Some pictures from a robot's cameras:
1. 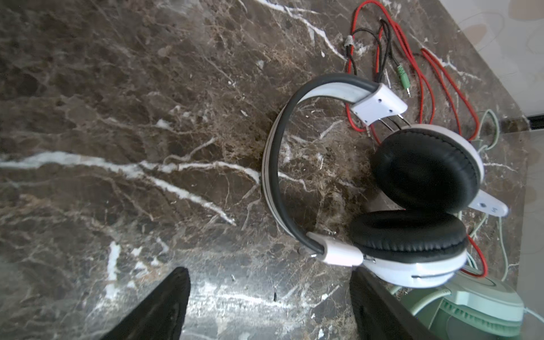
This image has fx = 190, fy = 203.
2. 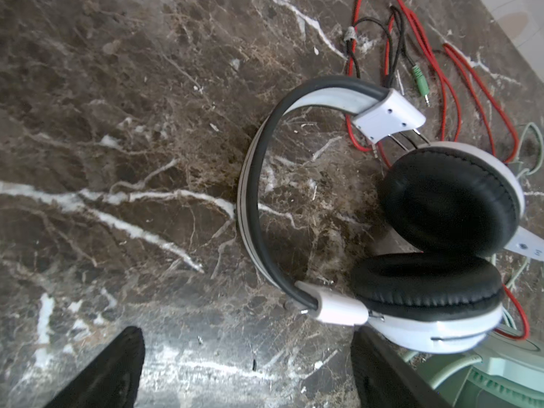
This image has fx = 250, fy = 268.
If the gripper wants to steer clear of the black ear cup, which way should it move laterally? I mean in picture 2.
Left.
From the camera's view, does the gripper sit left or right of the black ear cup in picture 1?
Left.
